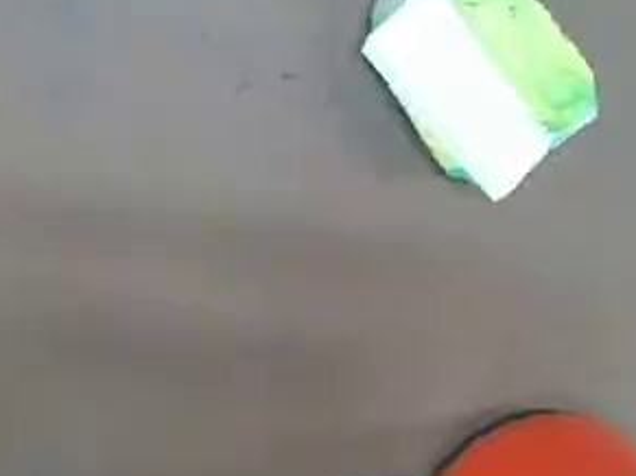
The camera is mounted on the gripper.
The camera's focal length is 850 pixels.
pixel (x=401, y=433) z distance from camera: 621 mm.
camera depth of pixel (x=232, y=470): 603 mm.
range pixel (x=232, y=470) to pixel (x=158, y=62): 291 mm.
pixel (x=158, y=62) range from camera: 540 mm.
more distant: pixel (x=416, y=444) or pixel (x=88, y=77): Pixel (x=416, y=444).
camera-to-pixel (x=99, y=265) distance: 558 mm.
